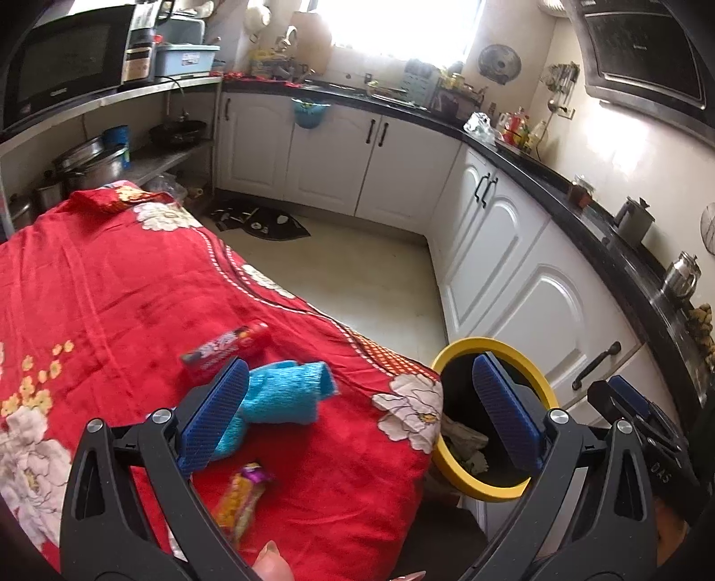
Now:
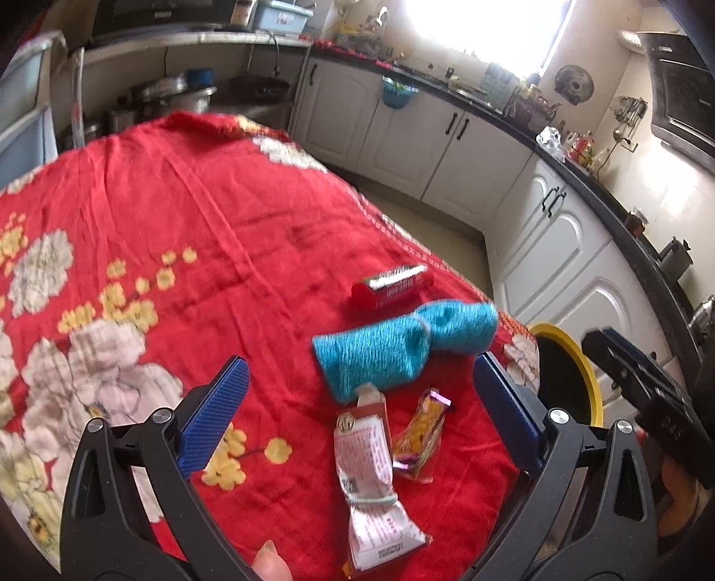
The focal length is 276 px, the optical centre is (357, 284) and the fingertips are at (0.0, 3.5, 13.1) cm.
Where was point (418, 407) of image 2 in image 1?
[229, 483]
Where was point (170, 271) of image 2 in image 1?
[57, 361]
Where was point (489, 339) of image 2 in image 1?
[310, 408]
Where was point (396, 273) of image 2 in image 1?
[226, 339]
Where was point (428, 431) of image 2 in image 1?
[240, 507]
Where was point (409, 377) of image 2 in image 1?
[221, 454]
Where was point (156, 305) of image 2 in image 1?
[50, 392]
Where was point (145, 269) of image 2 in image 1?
[43, 361]
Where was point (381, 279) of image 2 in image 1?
[209, 348]
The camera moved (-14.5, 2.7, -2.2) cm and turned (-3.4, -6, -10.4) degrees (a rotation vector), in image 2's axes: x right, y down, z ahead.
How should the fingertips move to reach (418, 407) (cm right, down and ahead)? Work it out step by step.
In image 1: (229, 483)
Lens distortion: too large to triangulate
Estimated depth: about 18.7 cm
Right of the camera: about 4.5 cm
Down from the camera: about 9.1 cm
From the fingertips = (right, down, depth) - fingertips = (4.5, 9.1, 18.7) - (0.0, 3.5, 13.1) = (4.5, 5.6, 5.6) cm
Between the fingers? no
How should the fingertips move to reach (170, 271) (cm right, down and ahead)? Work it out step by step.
In image 1: (57, 361)
Lens distortion: too large to triangulate
Estimated depth: about 20.5 cm
Right of the camera: about -16.7 cm
Down from the camera: about -1.2 cm
From the fingertips = (right, down, depth) - fingertips = (-16.7, -1.2, 20.5) - (0.0, 3.5, 13.1) = (-16.7, -4.7, 7.4) cm
Between the fingers? no
